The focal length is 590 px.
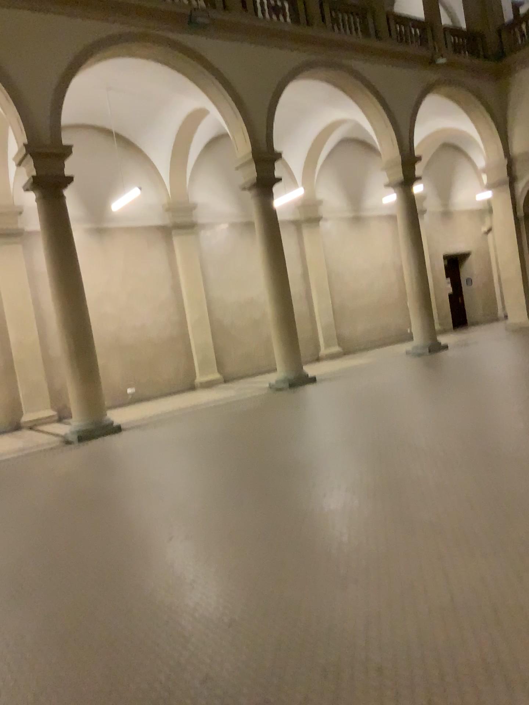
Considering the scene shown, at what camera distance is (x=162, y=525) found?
4.54 metres

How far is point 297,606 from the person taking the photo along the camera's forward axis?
2.95m

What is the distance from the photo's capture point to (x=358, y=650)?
8.17 feet

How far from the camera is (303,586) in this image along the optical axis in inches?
124

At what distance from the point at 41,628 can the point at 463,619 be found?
2154mm

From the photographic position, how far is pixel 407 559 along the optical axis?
130 inches

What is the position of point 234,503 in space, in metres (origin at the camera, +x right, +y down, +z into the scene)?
(-0.24, 1.30, 4.78)

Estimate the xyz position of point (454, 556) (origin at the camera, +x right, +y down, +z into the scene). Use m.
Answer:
(1.06, 1.17, 3.25)

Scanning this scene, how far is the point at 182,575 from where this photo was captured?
3543 mm

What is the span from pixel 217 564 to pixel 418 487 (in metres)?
1.71

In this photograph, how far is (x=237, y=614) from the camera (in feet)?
9.73

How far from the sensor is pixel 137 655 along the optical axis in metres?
2.71

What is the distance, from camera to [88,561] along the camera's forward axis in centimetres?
400

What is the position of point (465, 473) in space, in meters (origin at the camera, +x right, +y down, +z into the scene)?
(1.58, 1.00, 4.57)
